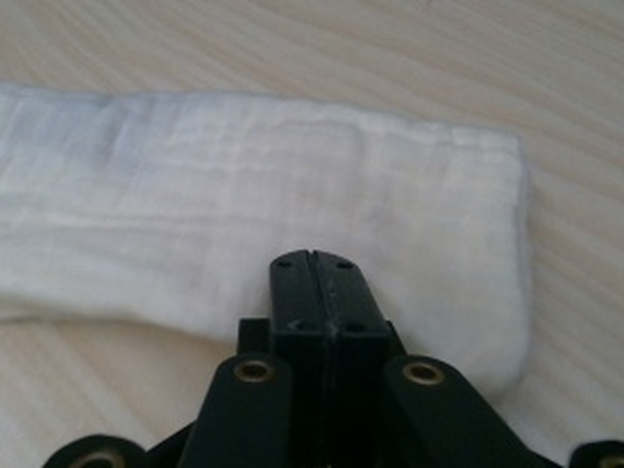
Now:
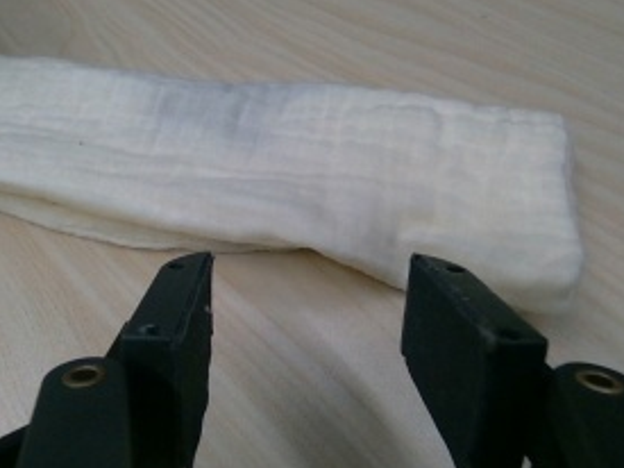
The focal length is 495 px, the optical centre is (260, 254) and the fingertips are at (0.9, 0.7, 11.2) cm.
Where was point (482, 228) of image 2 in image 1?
[407, 297]
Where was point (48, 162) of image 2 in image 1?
out of view
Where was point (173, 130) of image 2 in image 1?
[28, 159]
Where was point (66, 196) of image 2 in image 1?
out of view
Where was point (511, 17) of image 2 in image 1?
[462, 3]
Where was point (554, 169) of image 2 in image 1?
[504, 213]
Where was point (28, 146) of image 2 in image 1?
out of view
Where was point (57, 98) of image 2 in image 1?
out of view
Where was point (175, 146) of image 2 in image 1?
[27, 181]
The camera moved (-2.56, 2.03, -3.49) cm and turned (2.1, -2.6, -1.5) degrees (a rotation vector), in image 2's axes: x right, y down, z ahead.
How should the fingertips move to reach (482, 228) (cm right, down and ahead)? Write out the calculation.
Same point in image 1: (407, 297)
Lens distortion: small
With the camera's turn undone = (407, 297) rotated by (-2.1, 2.6, 1.5) degrees = (431, 320)
Disparity in y = 320 - 228 = 92 px
Pixels from centre = 320 - 254 = 66 px
Depth = (focal length × move down - pixels from centre × move ahead) / disparity = (495 × 2.03 - 66 × (-3.49)) / 92 = (1004.85 - (-230.34)) / 92 = 1235.19 / 92 = 13.4 cm
Right of the camera = (x - centre x) × depth / focal length = (482 - 260) × 13.4 / 495 = 6.0 cm
Down from the camera = (y - centre y) × depth / focal length = (228 - 254) × 13.4 / 495 = -0.7 cm
From the fingertips = (right, down, depth) - fingertips = (6.0, -0.7, 13.4) - (0.9, 0.7, 11.2) = (5.1, -1.4, 2.2) cm
Between the fingers? no
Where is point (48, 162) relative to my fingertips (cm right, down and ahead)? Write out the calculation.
Same point in image 1: out of view, so can't triangulate
Depth by eye ≈ 17.0 cm
Right of the camera = (x - centre x) × depth / focal length = (48 - 260) × 17.0 / 495 = -7.3 cm
Down from the camera = (y - centre y) × depth / focal length = (162 - 254) × 17.0 / 495 = -3.2 cm
From the fingertips = (right, down, depth) - fingertips = (-7.3, -3.2, 17.0) - (0.9, 0.7, 11.2) = (-8.2, -3.9, 5.8) cm
Between the fingers? no
